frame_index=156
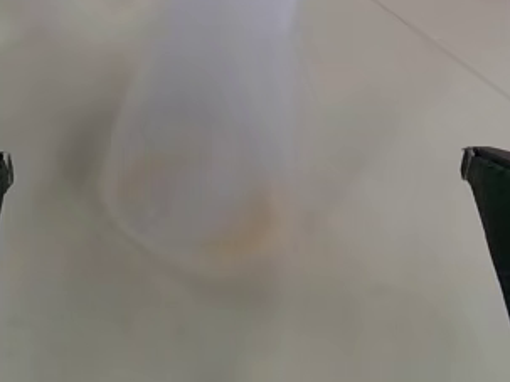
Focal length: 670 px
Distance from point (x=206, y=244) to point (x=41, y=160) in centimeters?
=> About 8.8 centimetres apart.
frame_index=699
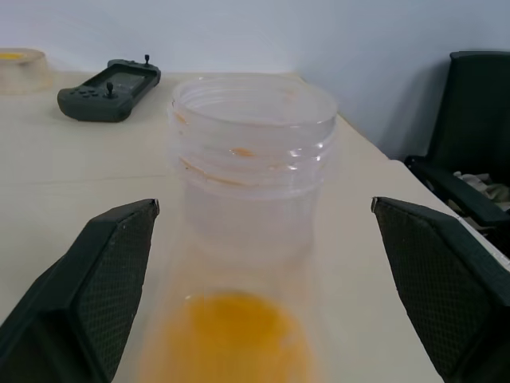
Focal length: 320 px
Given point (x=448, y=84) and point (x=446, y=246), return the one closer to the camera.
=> Point (x=446, y=246) is in front.
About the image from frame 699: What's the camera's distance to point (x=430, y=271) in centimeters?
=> I'd estimate 7.1 centimetres.
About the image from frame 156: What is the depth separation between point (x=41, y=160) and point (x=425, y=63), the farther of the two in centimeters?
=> Point (x=425, y=63) sits 12.9 centimetres further back.
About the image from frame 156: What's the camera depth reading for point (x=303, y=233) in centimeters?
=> Looks like 31.0 centimetres.
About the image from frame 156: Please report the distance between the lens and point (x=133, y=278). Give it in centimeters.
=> I'd estimate 27.5 centimetres.
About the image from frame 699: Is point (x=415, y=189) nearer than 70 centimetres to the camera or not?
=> Yes
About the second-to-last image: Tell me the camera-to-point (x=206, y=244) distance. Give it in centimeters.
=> Estimated at 29.4 centimetres.
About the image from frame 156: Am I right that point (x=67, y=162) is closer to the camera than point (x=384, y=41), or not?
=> Yes
